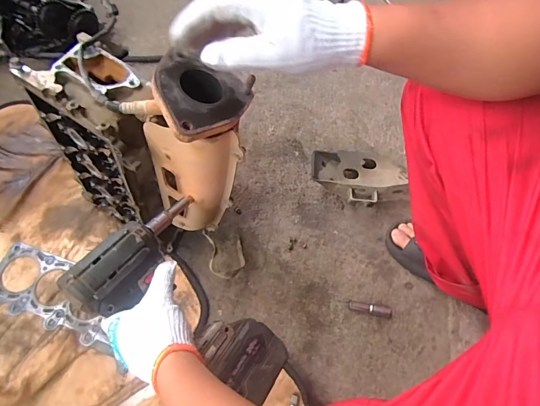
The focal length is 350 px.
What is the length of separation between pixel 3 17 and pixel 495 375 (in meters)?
1.211

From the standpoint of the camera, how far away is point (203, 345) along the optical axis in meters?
0.420

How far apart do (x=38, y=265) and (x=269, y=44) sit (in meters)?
0.646

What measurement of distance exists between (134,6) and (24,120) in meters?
0.499

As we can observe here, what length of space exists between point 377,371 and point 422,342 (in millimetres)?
106

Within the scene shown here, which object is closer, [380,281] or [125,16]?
[380,281]

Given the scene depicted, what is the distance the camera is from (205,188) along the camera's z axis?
517 mm

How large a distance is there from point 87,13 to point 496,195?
1.034m

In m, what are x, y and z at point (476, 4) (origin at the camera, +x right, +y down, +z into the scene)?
(0.189, -0.181, 0.317)

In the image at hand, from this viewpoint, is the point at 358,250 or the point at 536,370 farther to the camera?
the point at 358,250

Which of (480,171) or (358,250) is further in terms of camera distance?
(358,250)

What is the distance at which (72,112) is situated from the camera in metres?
0.436

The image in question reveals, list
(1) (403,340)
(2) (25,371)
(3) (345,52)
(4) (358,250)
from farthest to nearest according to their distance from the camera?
(4) (358,250) > (1) (403,340) > (2) (25,371) > (3) (345,52)

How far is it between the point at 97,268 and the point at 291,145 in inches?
22.33

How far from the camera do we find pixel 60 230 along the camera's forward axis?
2.330ft

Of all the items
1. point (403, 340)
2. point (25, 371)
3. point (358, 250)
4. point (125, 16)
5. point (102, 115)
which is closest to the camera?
point (102, 115)

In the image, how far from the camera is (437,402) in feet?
1.082

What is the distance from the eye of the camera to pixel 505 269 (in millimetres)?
403

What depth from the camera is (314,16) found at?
11.57 inches

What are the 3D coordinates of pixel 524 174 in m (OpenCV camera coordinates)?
(0.285, -0.032, 0.389)

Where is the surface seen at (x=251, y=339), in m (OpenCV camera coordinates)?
(-0.023, 0.172, 0.439)

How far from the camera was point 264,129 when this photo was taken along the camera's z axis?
34.66 inches

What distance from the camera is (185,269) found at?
27.33 inches
